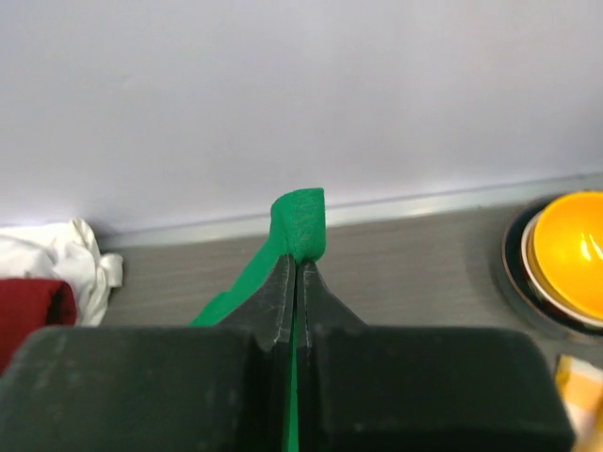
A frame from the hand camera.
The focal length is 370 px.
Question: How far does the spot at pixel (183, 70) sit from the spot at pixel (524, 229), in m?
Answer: Approx. 0.331 m.

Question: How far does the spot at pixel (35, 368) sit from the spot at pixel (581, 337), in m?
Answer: Approx. 0.368 m.

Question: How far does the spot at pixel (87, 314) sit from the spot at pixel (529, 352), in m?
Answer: Approx. 0.488 m.

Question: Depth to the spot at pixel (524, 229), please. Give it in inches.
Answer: Approx. 13.2 in.

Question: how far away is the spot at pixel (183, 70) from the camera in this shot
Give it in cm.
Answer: Approx. 30.5 cm.

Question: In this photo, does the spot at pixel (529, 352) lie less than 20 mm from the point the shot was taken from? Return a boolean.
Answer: False

